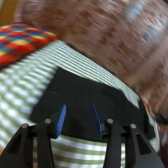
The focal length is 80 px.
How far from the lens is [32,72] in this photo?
21.8cm

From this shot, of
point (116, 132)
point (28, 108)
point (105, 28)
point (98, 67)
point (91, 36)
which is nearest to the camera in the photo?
point (116, 132)

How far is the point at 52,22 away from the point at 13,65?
41.1 cm

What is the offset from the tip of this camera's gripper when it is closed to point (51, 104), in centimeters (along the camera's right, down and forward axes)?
(-7.5, 1.3, 5.9)

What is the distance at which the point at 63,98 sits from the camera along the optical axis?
0.715 feet

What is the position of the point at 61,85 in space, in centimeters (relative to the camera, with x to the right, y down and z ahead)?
(-7.3, 0.3, 24.7)

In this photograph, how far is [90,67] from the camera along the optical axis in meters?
0.44

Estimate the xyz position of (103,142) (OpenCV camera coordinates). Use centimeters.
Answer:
(6.1, 16.9, 18.3)

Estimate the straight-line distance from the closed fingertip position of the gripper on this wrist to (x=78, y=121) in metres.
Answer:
0.09

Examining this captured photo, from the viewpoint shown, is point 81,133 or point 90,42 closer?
point 81,133

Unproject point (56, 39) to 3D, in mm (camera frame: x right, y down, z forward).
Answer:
(-164, -272, 410)

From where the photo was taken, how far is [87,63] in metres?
0.46

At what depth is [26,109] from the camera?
0.14 m

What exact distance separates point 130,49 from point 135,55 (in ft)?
0.17

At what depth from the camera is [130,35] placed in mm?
349

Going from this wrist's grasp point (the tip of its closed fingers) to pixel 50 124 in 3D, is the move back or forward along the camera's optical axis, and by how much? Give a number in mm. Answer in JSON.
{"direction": "back", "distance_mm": 59}

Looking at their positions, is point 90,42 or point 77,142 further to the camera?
point 90,42

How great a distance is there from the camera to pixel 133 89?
0.64 m

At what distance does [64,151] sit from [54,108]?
10.9 cm

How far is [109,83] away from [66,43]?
1.253 ft

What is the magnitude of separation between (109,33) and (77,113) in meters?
0.45

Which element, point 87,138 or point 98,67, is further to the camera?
point 98,67

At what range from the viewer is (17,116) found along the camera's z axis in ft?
0.38

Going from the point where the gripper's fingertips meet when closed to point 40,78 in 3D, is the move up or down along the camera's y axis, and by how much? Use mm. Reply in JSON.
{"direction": "up", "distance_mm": 58}

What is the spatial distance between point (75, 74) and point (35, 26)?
1.658ft

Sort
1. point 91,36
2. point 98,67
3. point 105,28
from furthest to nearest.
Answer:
point 98,67 → point 91,36 → point 105,28

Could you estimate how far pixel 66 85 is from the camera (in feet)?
0.84
